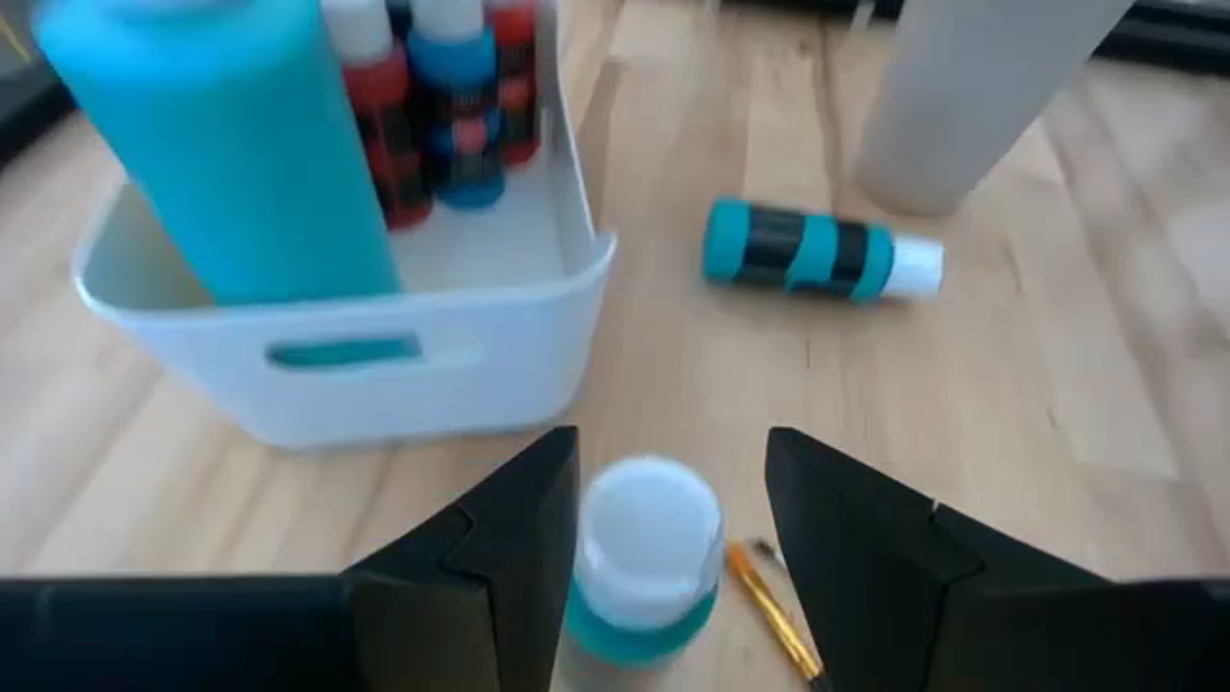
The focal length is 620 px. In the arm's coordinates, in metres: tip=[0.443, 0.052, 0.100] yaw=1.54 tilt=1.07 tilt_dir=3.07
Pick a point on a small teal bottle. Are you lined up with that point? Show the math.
Small teal bottle: at (640, 564)
Going straight down, the gripper lands at: (671, 480)
Error right in the image ≈ -0.005 m
Error up in the image ≈ -0.014 m
Image right, in the arm's axes = (cos(yaw), sin(yaw)) = (cos(1.54), sin(1.54)) = (0.031, 1.000)
Image up, in the arm's axes = (-sin(yaw), cos(yaw)) = (-1.000, 0.031)
Move = error right * image right + error up * image up = -0.005 * (0.031, 1.000) + (-0.014) * (-1.000, 0.031) = (0.014, -0.005) m
New position = tip + move = (0.443, 0.052) + (0.014, -0.005) = (0.457, 0.047) m
Length of the move = sqrt(0.014^2 + (-0.005)^2) = 0.015 m
Lined up (within 0.02 m)? 0.015 < 0.02, so yes
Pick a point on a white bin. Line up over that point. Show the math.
White bin: at (385, 329)
Going straight down, the gripper lands at: (671, 480)
Error right in the image ≈ -0.069 m
Error up in the image ≈ 0.051 m
Image right, in the arm's axes = (cos(yaw), sin(yaw)) = (cos(1.54), sin(1.54)) = (0.031, 1.000)
Image up, in the arm's axes = (-sin(yaw), cos(yaw)) = (-1.000, 0.031)
Move = error right * image right + error up * image up = -0.069 * (0.031, 1.000) + 0.051 * (-1.000, 0.031) = (-0.053, -0.067) m
New position = tip + move = (0.443, 0.052) + (-0.053, -0.067) = (0.390, -0.015) m
Length of the move = sqrt((-0.053)^2 + (-0.067)^2) = 0.085 m
Lined up before the move (within 0.02 m)? 0.085 >= 0.02, so no
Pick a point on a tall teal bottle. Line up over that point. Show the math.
Tall teal bottle: at (229, 156)
Going straight down, the gripper lands at: (671, 480)
Error right in the image ≈ -0.094 m
Error up in the image ≈ 0.058 m
Image right, in the arm's axes = (cos(yaw), sin(yaw)) = (cos(1.54), sin(1.54)) = (0.031, 1.000)
Image up, in the arm's axes = (-sin(yaw), cos(yaw)) = (-1.000, 0.031)
Move = error right * image right + error up * image up = -0.094 * (0.031, 1.000) + 0.058 * (-1.000, 0.031) = (-0.061, -0.092) m
New position = tip + move = (0.443, 0.052) + (-0.061, -0.092) = (0.382, -0.040) m
Length of the move = sqrt((-0.061)^2 + (-0.092)^2) = 0.110 m
Lined up before the move (within 0.02 m)? 0.110 >= 0.02, so no
